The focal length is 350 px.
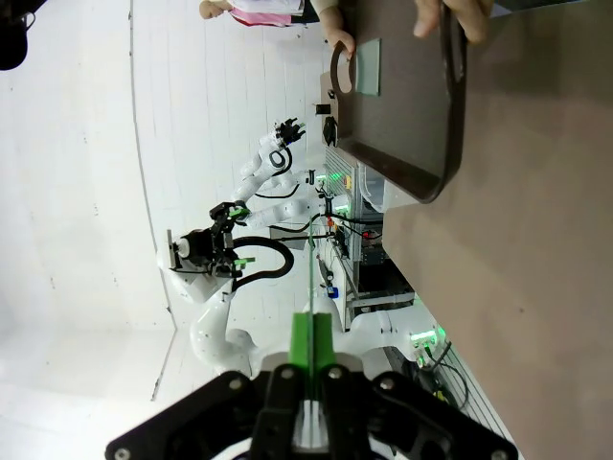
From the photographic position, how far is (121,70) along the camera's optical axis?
2.548 metres

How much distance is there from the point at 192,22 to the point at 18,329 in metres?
4.375

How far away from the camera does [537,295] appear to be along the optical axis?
38.0cm

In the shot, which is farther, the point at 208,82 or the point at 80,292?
the point at 80,292

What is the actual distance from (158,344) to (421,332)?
3.406 m

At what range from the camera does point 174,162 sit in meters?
2.963

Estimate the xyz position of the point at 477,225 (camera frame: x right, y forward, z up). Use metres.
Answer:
(0.288, 0.528, 0.026)

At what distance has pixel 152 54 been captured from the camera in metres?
2.540

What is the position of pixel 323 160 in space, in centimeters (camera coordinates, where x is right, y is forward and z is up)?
(15.1, 301.8, 72.0)

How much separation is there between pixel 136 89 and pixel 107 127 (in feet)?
1.510

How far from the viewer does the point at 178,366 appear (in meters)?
3.236

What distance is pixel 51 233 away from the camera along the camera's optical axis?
3008 millimetres

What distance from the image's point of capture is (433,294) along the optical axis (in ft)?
2.342

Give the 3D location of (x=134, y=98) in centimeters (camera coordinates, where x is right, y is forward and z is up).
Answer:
(-156.4, 266.6, 129.8)

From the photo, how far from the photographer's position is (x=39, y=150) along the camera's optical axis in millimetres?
2659

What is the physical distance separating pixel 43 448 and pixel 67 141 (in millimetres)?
2919

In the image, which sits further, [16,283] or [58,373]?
[16,283]

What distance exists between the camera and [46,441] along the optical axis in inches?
81.08

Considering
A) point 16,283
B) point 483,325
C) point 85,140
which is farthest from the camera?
point 16,283

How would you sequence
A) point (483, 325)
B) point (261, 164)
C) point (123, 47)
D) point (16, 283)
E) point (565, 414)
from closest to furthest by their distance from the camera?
point (565, 414)
point (483, 325)
point (261, 164)
point (123, 47)
point (16, 283)

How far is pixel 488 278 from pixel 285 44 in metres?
2.894

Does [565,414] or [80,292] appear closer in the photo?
[565,414]

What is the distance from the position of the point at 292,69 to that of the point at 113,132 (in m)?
1.765
